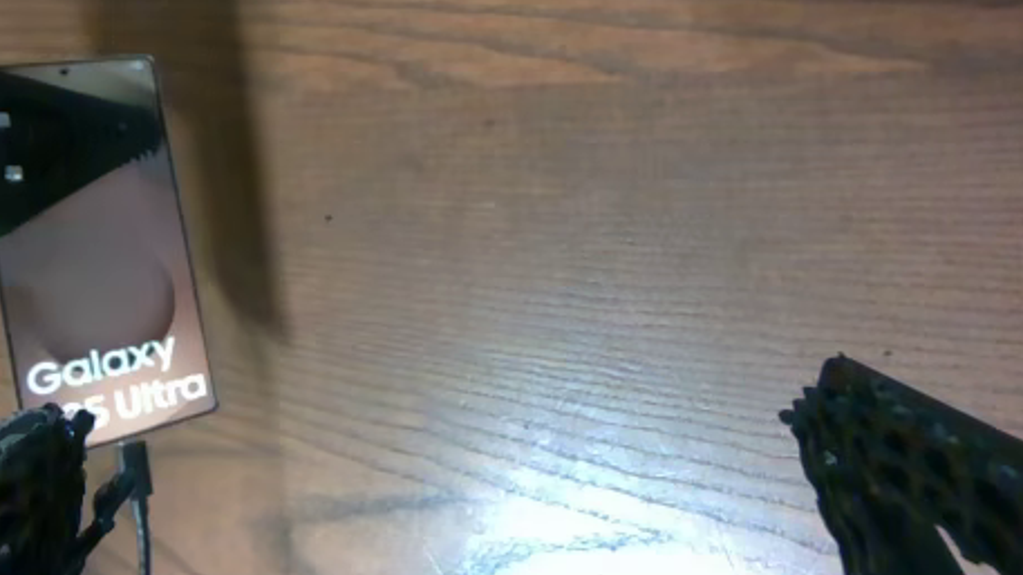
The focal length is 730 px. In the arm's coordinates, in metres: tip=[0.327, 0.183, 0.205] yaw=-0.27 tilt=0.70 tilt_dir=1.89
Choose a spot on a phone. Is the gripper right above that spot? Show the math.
Phone: at (92, 262)
Going straight down, the gripper lands at: (647, 341)
Gap right in the picture ≈ -0.212 m
Gap up in the picture ≈ 0.028 m
Picture right, in the arm's axes = (cos(yaw), sin(yaw)) = (cos(-0.27), sin(-0.27)) = (0.964, -0.267)
Picture up, in the arm's axes = (-sin(yaw), cos(yaw)) = (0.267, 0.964)
Move = gap right × picture right + gap up × picture up = -0.212 × (0.964, -0.267) + 0.028 × (0.267, 0.964) = (-0.197, 0.084) m
Goal = tip + move = (0.327, 0.183) + (-0.197, 0.084) = (0.130, 0.267) m
Length of the move = √((-0.197)² + 0.084²) = 0.214 m
Lined up (within 0.02 m)? 0.214 ≥ 0.02, so no
